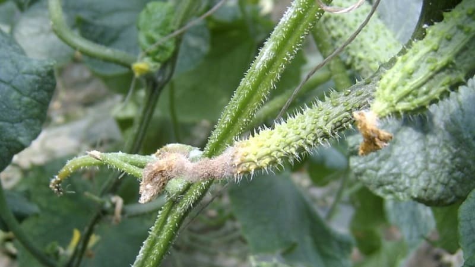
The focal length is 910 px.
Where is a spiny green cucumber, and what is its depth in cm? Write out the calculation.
Pixel: (263, 143)
Edges: (142, 190), (368, 102)
Span in the image = √((368 − 142)² + (190 − 102)²) = 243 px
Physical span ≈ 9.5 cm
Distance from the camera = focal length × physical span / span in the image = 910 × 9.5 / 243 = 35.6 cm
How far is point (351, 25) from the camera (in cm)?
47.8
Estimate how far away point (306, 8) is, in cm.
36.8
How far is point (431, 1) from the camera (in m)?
0.377
